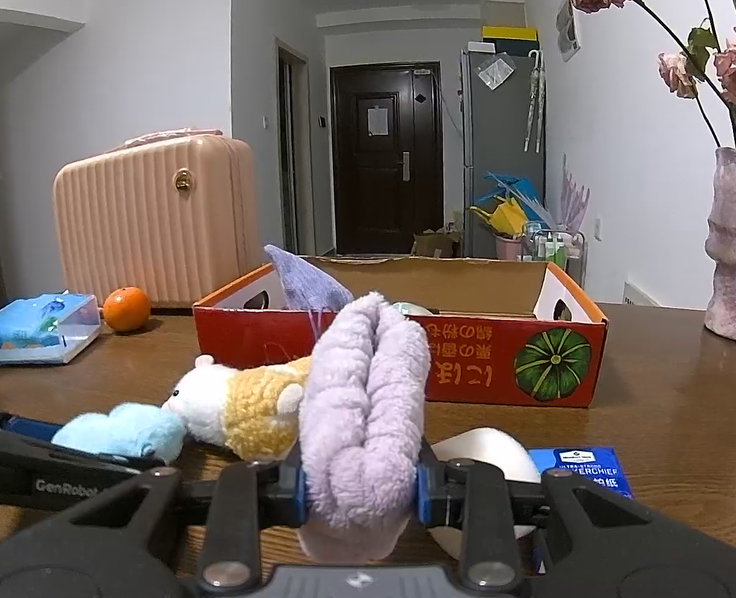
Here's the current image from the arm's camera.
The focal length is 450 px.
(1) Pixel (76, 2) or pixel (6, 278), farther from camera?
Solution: pixel (6, 278)
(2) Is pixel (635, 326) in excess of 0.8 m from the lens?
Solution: no
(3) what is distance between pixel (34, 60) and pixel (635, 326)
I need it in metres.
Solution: 4.49 m
